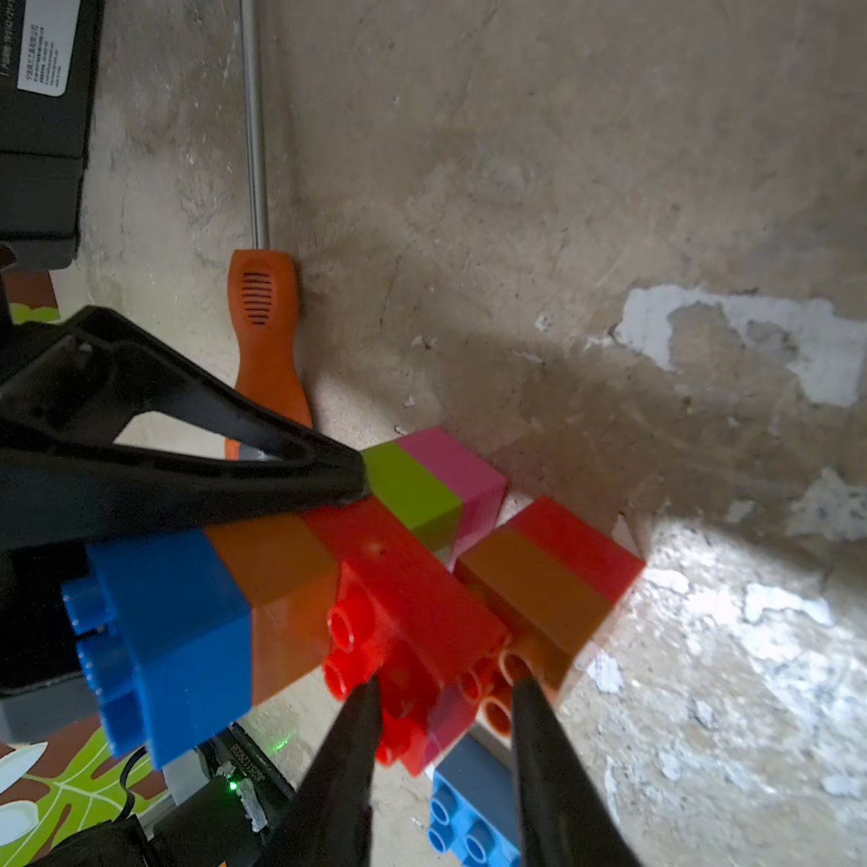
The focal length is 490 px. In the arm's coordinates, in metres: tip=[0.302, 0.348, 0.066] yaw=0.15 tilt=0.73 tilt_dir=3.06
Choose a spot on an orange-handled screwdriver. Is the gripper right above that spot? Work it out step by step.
Orange-handled screwdriver: pixel (269, 334)
Spot straight below the gripper: (445, 708)
Offset right in the picture ~ -0.120 m
Offset up in the picture ~ 0.052 m
Picture right, in the arm's axes = (cos(yaw), sin(yaw)) = (cos(0.15), sin(0.15)) = (0.989, 0.149)
Picture up, in the arm's axes = (-sin(yaw), cos(yaw)) = (-0.149, 0.989)
Move = offset right * picture right + offset up * picture up = -0.120 * (0.989, 0.149) + 0.052 * (-0.149, 0.989) = (-0.126, 0.034) m
Target = tip + move = (0.302, 0.348) + (-0.126, 0.034) = (0.176, 0.382) m
Length of the move = sqrt((-0.126)**2 + 0.034**2) = 0.131 m
Lined up (within 0.02 m)? 0.131 >= 0.02, so no
